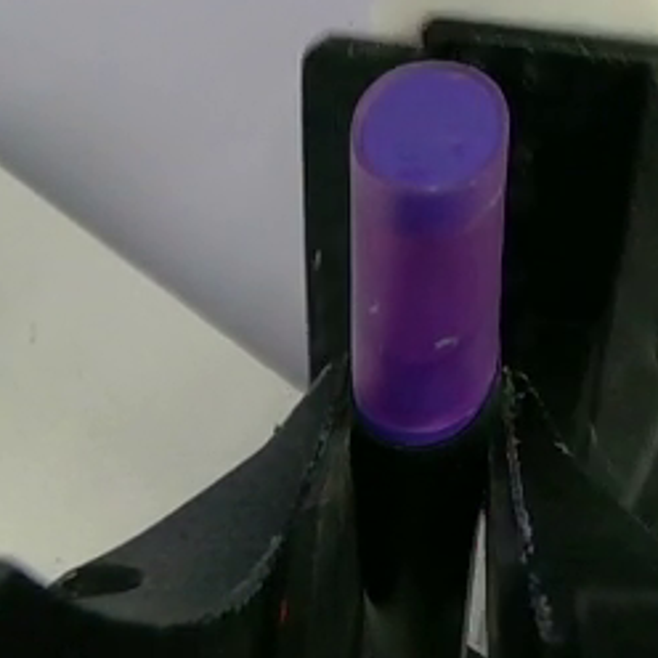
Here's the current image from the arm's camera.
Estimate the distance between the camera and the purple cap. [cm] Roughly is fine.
10 cm
